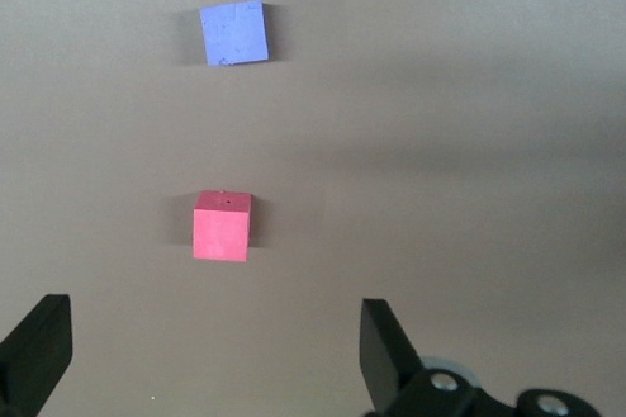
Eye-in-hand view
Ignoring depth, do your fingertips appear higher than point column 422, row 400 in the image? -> Yes.
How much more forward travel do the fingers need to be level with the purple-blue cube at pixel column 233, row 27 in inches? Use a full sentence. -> Looking down the gripper's axis, the fingertips are behind the purple-blue cube at pixel column 233, row 27 by 13.4 inches.
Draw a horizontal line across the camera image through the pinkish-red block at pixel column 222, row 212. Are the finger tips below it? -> Yes.
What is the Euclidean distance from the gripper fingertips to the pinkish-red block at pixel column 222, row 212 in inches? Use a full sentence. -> The pinkish-red block at pixel column 222, row 212 sits 14.7 inches from the gripper's fingertips.
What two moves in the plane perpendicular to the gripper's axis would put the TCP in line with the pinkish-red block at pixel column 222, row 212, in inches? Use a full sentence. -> To center the pinkish-red block at pixel column 222, row 212 on the tool axis, the gripper moves 0.7 inches to the left and 1.9 inches down.
